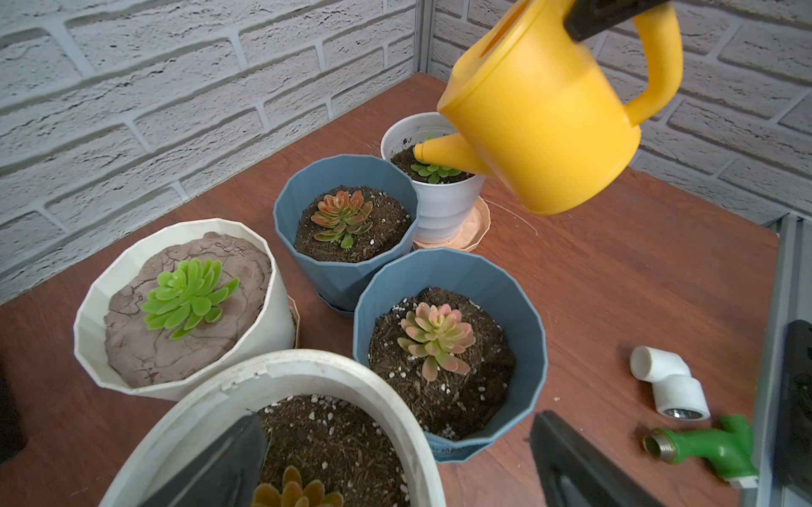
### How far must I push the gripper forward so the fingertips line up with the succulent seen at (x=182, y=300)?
approximately 11.7 cm

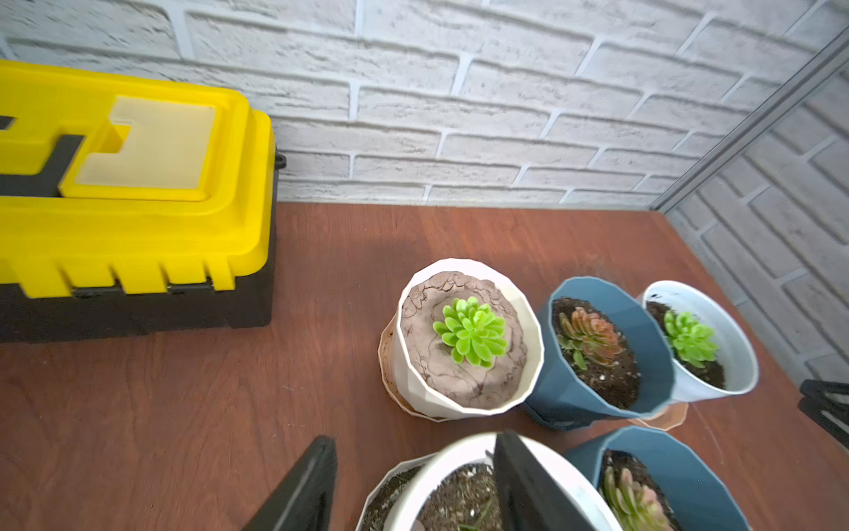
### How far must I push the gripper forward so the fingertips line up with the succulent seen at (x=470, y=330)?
approximately 15.1 cm

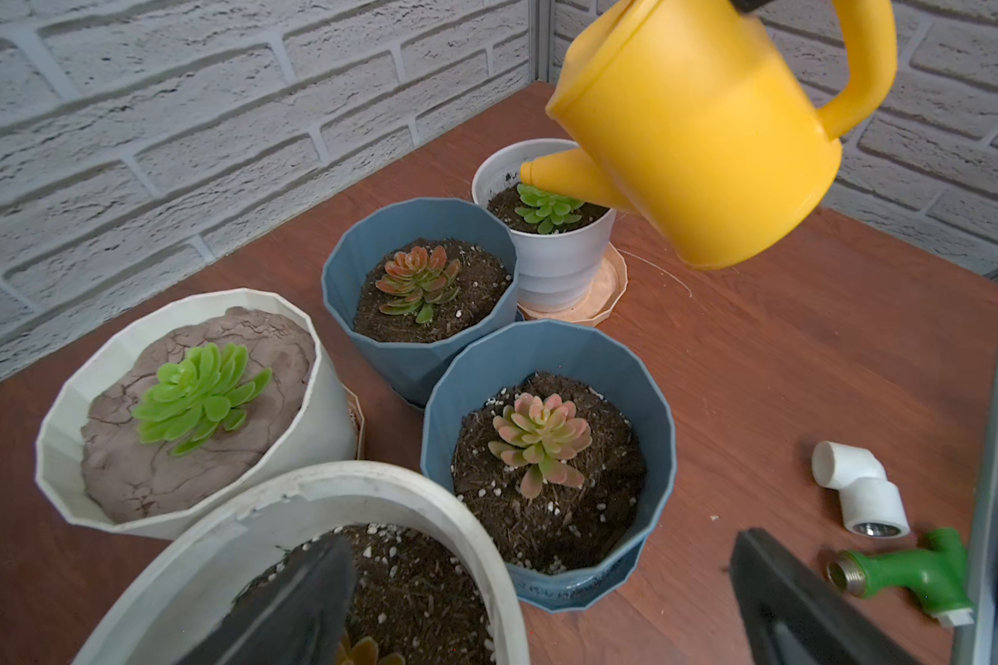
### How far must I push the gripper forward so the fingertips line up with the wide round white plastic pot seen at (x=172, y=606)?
approximately 3.6 cm

